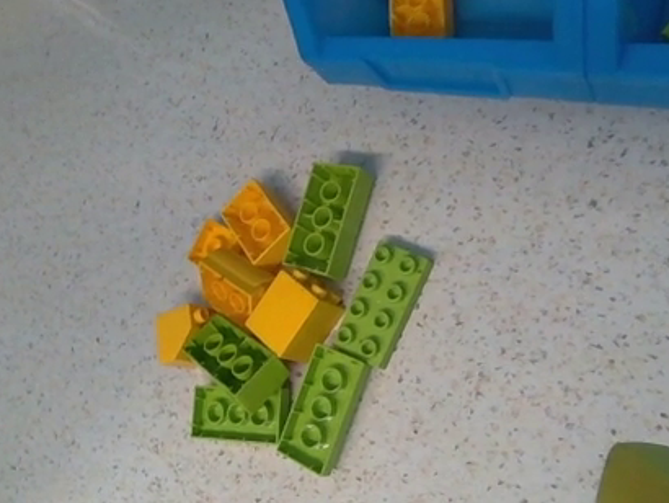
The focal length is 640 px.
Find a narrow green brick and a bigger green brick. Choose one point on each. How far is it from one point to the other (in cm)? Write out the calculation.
Narrow green brick: pixel (315, 431), depth: about 34.6 cm
Bigger green brick: pixel (221, 347), depth: about 37.5 cm
Difference across the image: about 6.8 cm
Depth difference = 37.5 - 34.6 = 2.9 cm
Total distance = sqrt(difference across the image^2 + depth difference^2) = sqrt(6.8^2 + 2.9^2) = 7.4 cm
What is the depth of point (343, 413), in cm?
33.5
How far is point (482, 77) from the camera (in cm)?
31.1
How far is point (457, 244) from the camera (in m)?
0.34
